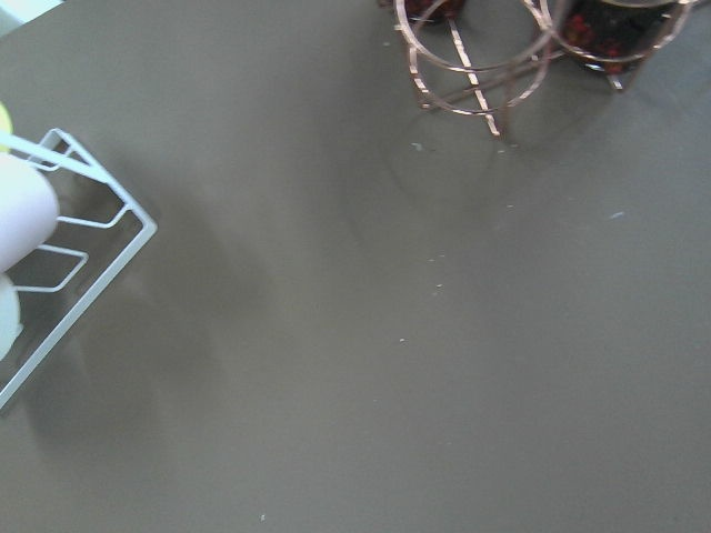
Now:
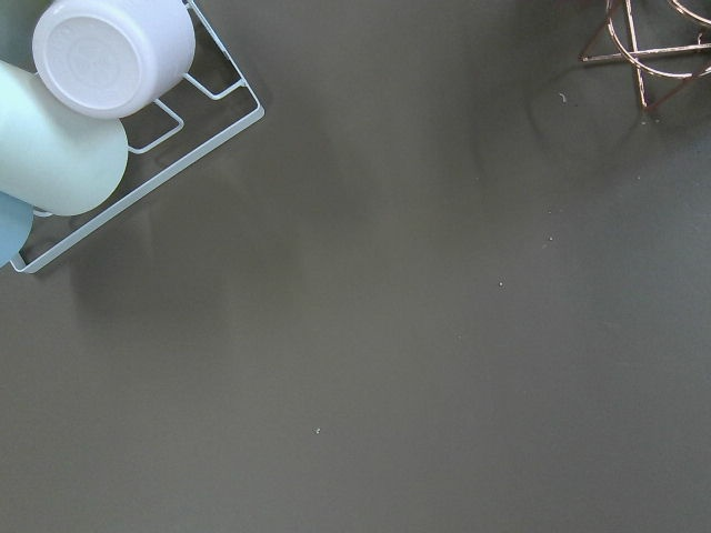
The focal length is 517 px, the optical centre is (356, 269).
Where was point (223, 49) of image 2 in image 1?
[108, 181]
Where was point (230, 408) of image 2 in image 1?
[179, 507]
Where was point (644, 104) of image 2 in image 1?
[497, 133]
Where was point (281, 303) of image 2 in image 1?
[204, 400]
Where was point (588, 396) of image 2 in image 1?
[506, 435]
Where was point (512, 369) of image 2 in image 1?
[427, 421]
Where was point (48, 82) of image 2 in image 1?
out of view
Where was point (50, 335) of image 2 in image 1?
[19, 468]
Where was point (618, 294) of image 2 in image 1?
[514, 326]
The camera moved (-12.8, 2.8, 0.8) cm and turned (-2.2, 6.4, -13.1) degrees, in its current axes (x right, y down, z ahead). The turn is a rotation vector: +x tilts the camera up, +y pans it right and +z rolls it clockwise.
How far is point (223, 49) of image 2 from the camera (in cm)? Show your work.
Same point in image 1: (108, 181)
Lens distortion: small
Corrected for the turn = (108, 181) rotated by (2.2, -6.4, 13.1) degrees = (62, 90)
Disparity in x = 62 - 223 = -161 px
Pixels from centre = 62 - 356 = -294 px
Depth = (focal length * move right - pixels from centre * move ahead) / disparity = (517 * (-12.8) - (-294) * 0.8) / (-161) = (-6617.6 - (-235.2)) / (-161) = -6382.4 / (-161) = 39.6 cm
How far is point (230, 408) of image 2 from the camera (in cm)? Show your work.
Same point in image 1: (179, 507)
Lens distortion: small
Corrected for the turn = (179, 507) rotated by (2.2, -6.4, 13.1) degrees = (65, 441)
Disparity in x = 65 - 230 = -165 px
Pixels from centre = 65 - 356 = -291 px
Depth = (focal length * move right - pixels from centre * move ahead) / disparity = (517 * (-12.8) - (-291) * 0.8) / (-165) = (-6617.6 - (-232.8)) / (-165) = -6384.8 / (-165) = 38.7 cm
